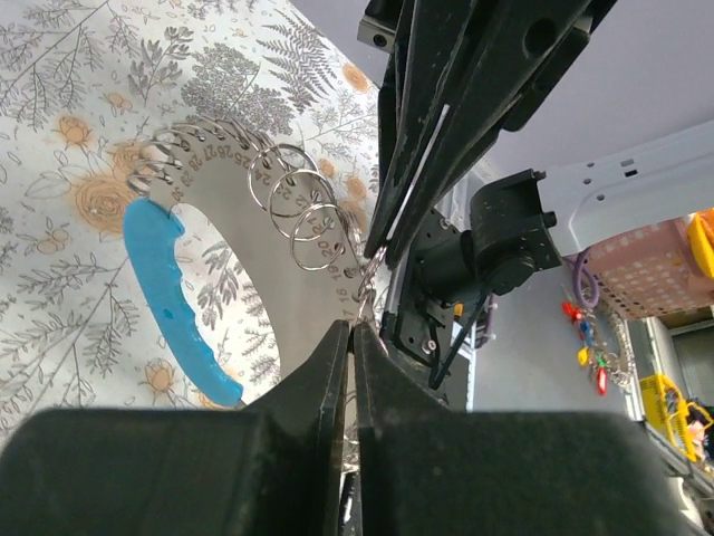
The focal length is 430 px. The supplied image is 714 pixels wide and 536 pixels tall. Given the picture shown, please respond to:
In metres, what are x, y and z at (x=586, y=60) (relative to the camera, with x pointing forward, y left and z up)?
(0.573, -0.302, 0.284)

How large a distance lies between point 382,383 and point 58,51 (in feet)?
1.146

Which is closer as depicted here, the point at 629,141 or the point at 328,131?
the point at 328,131

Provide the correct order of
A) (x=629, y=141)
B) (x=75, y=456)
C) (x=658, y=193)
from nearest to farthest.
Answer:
(x=75, y=456) → (x=658, y=193) → (x=629, y=141)

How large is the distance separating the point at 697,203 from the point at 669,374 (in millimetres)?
4313

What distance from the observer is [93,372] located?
0.241m

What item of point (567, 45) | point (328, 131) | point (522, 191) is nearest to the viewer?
point (567, 45)

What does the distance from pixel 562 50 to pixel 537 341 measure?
50.9 centimetres

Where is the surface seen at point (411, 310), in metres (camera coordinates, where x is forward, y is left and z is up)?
(0.428, -0.050, -0.037)

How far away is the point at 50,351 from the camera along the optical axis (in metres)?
0.232

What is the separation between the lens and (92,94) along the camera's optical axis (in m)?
0.305

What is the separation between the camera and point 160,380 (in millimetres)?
263

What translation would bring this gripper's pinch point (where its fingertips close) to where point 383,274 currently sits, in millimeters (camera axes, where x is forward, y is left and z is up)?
(288, -27, 18)

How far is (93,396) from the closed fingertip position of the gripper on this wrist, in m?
0.175

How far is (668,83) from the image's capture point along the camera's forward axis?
573 millimetres

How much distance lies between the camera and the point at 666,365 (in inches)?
148.52

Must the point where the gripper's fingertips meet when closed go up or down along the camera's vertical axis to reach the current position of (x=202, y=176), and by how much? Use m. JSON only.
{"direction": "up", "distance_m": 0.059}

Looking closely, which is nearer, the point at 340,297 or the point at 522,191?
the point at 340,297

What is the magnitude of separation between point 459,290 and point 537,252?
92mm

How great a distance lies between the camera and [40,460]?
3.2 centimetres

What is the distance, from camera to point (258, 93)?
0.418 meters

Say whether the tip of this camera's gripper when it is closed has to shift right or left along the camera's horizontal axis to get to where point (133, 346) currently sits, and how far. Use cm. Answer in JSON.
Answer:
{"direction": "left", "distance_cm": 13.3}

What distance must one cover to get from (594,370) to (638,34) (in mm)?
471

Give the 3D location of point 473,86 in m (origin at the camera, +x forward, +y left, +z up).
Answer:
(0.123, -0.032, 0.053)

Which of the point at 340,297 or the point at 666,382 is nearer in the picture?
the point at 340,297

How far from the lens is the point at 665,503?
0.100 ft
